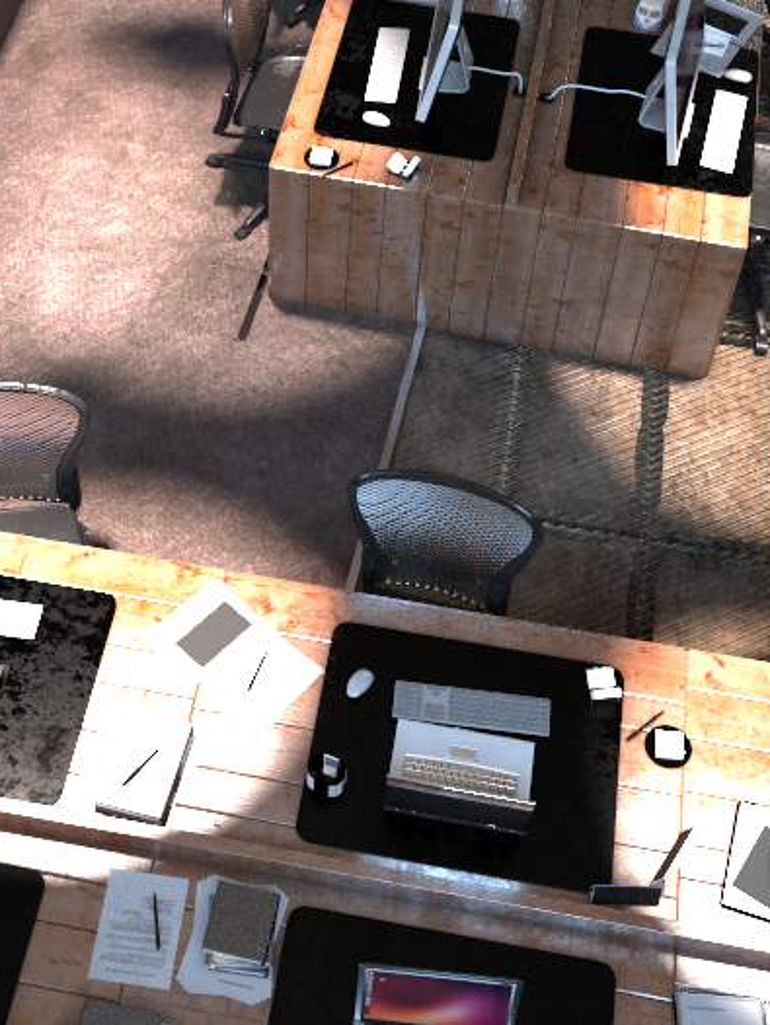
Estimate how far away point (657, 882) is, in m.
4.494
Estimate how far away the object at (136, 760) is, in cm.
475.8
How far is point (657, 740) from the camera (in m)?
4.809
